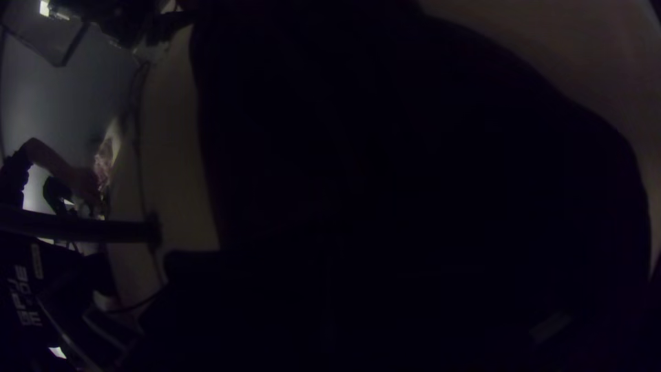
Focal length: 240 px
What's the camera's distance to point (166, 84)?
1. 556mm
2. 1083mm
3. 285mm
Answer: 3.
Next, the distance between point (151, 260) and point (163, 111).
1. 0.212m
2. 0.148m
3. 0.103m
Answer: 1.
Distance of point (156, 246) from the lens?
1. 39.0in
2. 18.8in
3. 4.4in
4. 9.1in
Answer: 4.
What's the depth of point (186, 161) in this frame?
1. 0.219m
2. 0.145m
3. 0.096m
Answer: 1.
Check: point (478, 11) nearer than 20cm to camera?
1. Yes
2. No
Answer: 1.
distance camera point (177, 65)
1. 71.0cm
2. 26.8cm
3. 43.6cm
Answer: 2.
